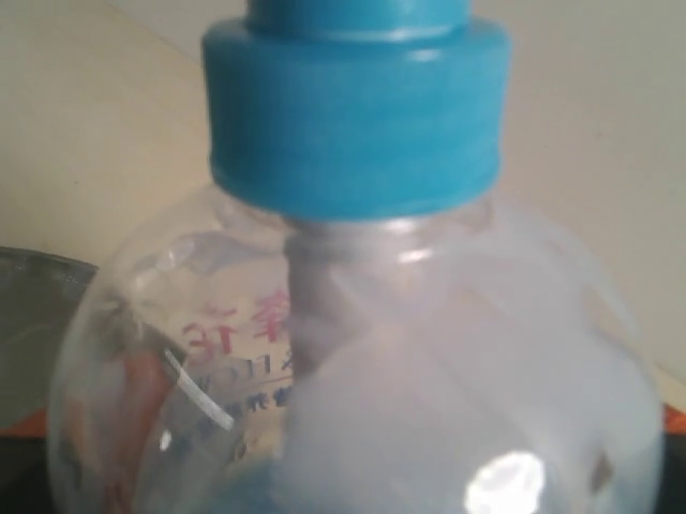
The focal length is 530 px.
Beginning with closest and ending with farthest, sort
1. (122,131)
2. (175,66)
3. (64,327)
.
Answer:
(64,327) → (122,131) → (175,66)

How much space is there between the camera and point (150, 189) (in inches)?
16.03

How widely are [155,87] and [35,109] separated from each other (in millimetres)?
125

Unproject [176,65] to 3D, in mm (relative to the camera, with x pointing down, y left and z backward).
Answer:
(-195, 188, -603)

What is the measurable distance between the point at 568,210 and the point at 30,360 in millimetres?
340

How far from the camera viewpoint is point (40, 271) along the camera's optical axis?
29.2 centimetres

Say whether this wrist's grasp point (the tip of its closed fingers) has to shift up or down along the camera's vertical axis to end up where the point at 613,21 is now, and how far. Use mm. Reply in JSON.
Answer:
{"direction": "up", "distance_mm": 162}

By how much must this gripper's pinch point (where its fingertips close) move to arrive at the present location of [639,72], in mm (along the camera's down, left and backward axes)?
(-132, -175, -197)

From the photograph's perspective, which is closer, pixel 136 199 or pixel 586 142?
pixel 586 142

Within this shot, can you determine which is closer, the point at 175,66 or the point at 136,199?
the point at 136,199

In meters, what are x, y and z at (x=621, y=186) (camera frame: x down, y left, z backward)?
(-0.033, -0.181, -0.347)

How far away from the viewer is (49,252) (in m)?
0.328

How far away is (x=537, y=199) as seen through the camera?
0.386 metres

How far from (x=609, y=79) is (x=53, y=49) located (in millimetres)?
527

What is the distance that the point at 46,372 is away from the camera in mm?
253

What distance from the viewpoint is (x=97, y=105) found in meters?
0.488

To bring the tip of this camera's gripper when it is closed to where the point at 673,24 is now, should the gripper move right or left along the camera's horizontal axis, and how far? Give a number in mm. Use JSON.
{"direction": "right", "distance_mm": 184}

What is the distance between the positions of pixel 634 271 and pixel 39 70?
542 mm

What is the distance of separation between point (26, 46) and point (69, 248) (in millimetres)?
330

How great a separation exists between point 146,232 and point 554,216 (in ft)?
0.928

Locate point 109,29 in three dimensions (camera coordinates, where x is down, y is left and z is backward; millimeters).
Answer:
(-249, 278, -637)

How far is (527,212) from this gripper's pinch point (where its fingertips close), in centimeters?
31.1

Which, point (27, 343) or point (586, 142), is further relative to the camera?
point (586, 142)

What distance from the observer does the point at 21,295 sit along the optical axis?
283 mm

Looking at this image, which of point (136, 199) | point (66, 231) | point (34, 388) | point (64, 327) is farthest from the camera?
point (136, 199)

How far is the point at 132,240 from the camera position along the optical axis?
33.9 cm

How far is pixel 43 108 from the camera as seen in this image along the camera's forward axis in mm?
459
